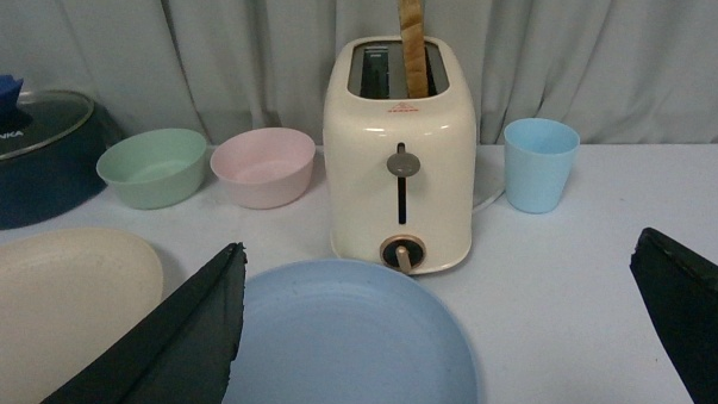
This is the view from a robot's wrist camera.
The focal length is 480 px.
With the least rotation, the arm should get the cream plate at (66, 305) off the edge of the image. Should the camera yaw right or left? right
After a quarter turn to the right, which edge would the cream plate at (66, 305) be closer to, the bottom or top? top
